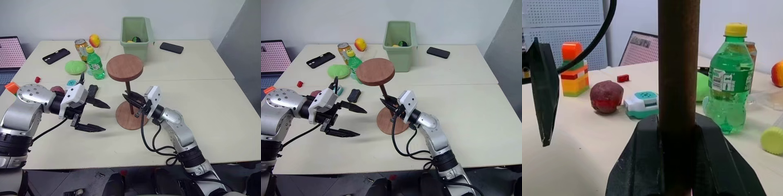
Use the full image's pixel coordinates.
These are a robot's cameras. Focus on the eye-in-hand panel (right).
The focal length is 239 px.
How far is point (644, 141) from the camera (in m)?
0.073
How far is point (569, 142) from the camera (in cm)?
33.9
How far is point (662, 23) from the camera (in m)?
0.071
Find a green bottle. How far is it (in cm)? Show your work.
Pixel: (727, 81)
Edges: (708, 74), (751, 81)
Apparent size = sqrt((751 - 708)**2 + (81 - 74)**2) = 44 px
Physical size ~ 6.1 cm
Depth = focal length * physical size / apparent size = 239 * 6.1 / 44 = 33.1 cm
